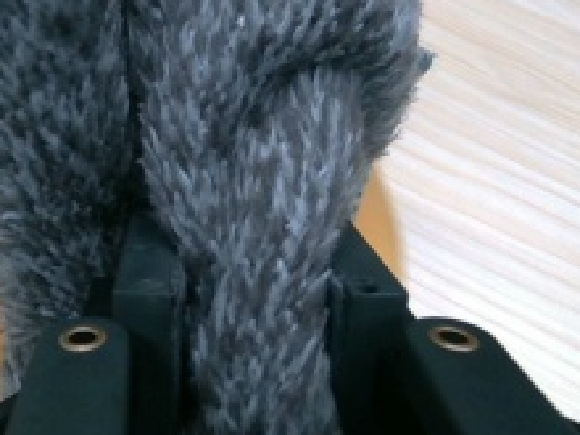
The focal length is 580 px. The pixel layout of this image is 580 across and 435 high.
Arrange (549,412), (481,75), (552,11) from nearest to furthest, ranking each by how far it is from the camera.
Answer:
(549,412)
(481,75)
(552,11)

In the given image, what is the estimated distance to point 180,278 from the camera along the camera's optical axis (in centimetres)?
7.7

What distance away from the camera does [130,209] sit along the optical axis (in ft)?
0.291

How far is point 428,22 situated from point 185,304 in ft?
0.871

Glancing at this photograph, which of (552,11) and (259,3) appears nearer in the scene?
(259,3)

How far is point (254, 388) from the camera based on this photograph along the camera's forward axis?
73 mm

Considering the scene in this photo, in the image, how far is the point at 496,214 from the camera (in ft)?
0.839

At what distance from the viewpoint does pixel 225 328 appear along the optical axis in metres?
0.075

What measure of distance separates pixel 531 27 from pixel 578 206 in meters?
0.106

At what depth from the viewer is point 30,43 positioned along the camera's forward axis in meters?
0.070

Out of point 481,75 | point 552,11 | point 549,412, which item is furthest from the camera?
point 552,11

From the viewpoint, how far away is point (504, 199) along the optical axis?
0.261m

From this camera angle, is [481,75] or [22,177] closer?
[22,177]

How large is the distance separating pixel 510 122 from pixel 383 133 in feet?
0.681

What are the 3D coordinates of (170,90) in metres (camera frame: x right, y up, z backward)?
(-0.016, 0.017, -0.075)

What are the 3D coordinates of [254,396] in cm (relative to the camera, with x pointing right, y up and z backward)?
(-0.5, -2.3, -7.3)

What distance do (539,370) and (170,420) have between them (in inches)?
7.36

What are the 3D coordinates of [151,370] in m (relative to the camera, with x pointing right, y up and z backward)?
(-0.018, -0.020, -0.072)

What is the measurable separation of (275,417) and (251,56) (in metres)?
0.046

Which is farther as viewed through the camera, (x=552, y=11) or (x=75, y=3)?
(x=552, y=11)

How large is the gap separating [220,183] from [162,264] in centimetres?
1.4

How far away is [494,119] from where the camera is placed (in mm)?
282

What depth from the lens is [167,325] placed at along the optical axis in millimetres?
71
